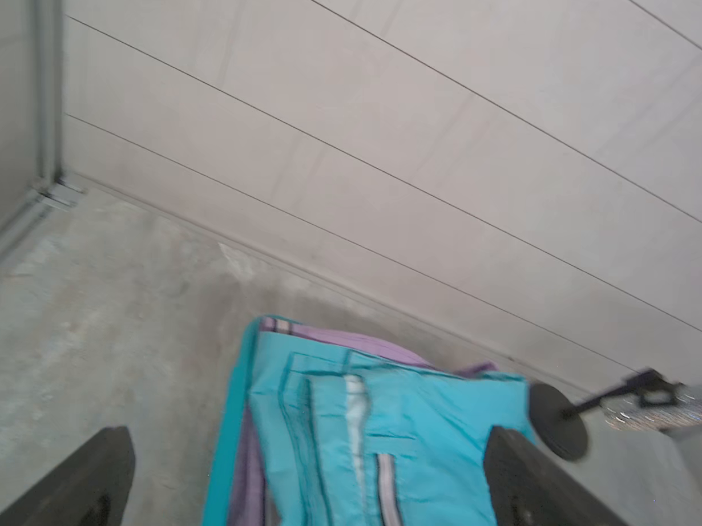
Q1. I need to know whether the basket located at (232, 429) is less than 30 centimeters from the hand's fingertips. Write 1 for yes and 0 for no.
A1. 1

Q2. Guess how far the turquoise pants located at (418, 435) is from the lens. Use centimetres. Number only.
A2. 35

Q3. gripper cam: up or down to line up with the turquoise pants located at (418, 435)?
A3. down

